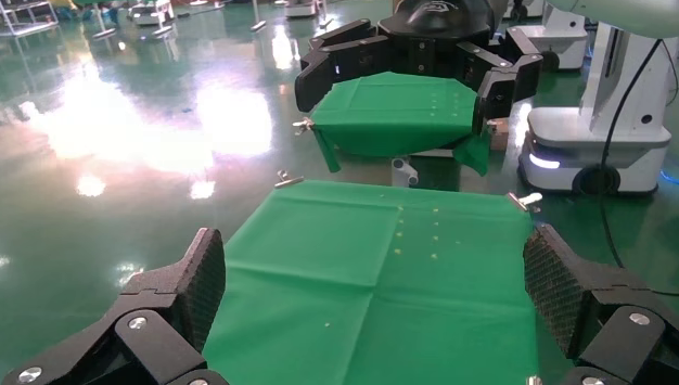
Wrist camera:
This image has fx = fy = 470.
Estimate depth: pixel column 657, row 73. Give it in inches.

55.5in.

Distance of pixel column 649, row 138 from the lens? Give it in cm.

148.9cm.

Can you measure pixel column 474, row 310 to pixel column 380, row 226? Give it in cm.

28.3cm.

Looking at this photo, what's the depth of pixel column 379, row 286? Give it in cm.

82.7cm.

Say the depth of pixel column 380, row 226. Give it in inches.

38.9in.

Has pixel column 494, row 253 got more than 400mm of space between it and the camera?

Yes.

